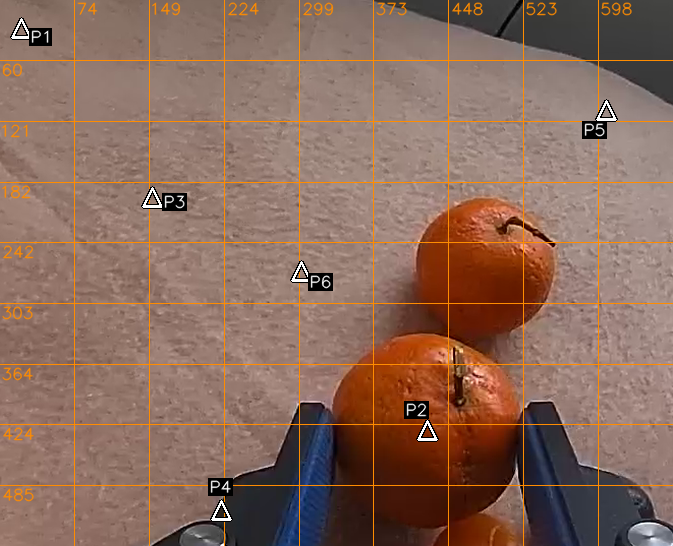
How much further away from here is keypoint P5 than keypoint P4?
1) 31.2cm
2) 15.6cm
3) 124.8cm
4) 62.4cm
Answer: 2
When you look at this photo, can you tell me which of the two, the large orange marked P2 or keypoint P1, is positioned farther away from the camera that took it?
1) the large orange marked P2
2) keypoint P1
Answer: 2
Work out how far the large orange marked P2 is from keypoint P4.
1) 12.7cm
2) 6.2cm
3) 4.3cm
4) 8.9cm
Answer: 3
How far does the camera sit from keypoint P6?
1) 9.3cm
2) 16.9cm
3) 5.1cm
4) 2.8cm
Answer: 2
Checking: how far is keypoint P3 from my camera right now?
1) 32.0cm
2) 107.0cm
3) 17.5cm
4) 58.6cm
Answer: 3
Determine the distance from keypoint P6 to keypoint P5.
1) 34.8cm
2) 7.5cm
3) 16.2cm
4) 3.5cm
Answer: 3
